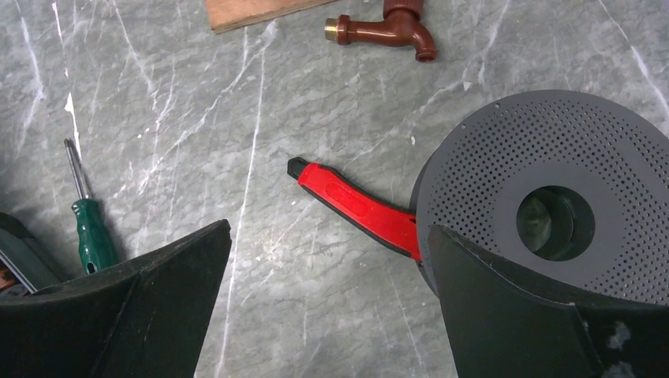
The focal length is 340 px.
1. How much distance separates the camera from point column 387, row 111? Give it in centimetres. Answer in a sentence.
The image puts point column 387, row 111 at a depth of 33.3 centimetres.
2. Work out how far point column 149, row 190 is from the camera's viewpoint. Give it in centimetres. Answer in a sentence.
The distance from the camera to point column 149, row 190 is 34.8 centimetres.
3. Please report the distance between the lens and point column 143, row 133. Give it in centimetres. Answer in a sentence.
From where the picture was taken, point column 143, row 133 is about 35.5 centimetres away.
4. What distance is point column 266, row 121 from the camera at? Give it in centimetres. Answer in a sentence.
The distance from the camera to point column 266, row 121 is 34.4 centimetres.
5. Of point column 633, row 126 and point column 324, row 21, which one is farther from the camera? Answer in a sentence.
Depth comparison of point column 324, row 21 and point column 633, row 126: the farther is point column 324, row 21.
6. Estimate the real-world distance between point column 149, row 190 and point column 283, row 127. Give it in centimetres. Answer in a sentence.
Going straight from point column 149, row 190 to point column 283, row 127 covers 15.2 centimetres.
7. the depth at point column 283, row 127? Give it in centimetres. Answer in a sentence.
In this image, the depth of point column 283, row 127 is roughly 34.1 centimetres.
